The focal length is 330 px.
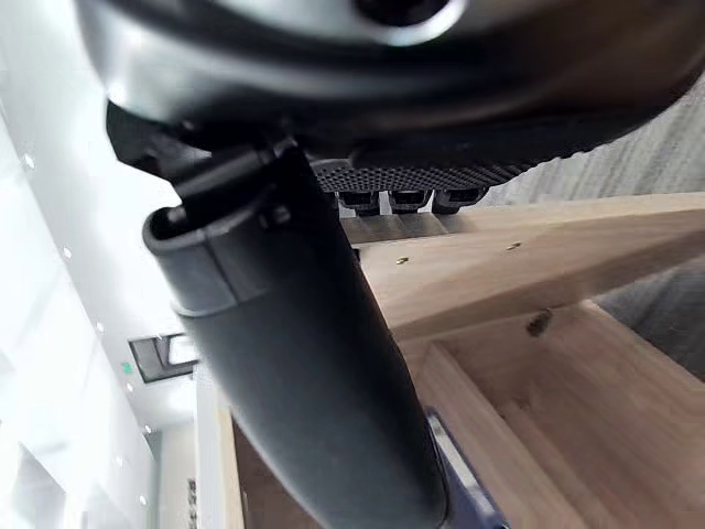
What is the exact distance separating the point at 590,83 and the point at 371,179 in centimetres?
4.2

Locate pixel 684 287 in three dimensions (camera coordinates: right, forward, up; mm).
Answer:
(615, 622, -38)

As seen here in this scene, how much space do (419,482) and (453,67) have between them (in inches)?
3.21

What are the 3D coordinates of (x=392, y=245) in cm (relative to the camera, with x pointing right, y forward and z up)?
(1.4, 14.0, 0.9)

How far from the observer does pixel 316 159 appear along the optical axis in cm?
6.3

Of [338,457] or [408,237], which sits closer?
[338,457]

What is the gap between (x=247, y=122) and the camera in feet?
0.166

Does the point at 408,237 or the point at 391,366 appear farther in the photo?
the point at 408,237

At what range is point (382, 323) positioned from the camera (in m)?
0.074

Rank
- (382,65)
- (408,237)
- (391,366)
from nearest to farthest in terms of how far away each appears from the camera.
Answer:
(382,65) < (391,366) < (408,237)

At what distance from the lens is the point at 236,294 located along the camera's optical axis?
50 mm

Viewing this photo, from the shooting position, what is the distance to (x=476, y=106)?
5.2 cm

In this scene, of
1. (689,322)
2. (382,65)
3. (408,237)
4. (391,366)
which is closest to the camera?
(382,65)

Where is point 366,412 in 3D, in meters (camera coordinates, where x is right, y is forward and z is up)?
(0.001, 0.064, -0.028)

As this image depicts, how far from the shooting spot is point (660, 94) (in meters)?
0.052

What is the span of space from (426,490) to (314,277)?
0.059 meters

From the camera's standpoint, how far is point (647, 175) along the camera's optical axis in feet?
2.191

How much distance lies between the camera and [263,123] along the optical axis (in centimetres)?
5.1

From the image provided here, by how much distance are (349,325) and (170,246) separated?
0.109 ft

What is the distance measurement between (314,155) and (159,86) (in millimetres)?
25

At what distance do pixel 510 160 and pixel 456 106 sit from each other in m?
0.021

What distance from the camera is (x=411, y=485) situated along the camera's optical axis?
7.4 cm
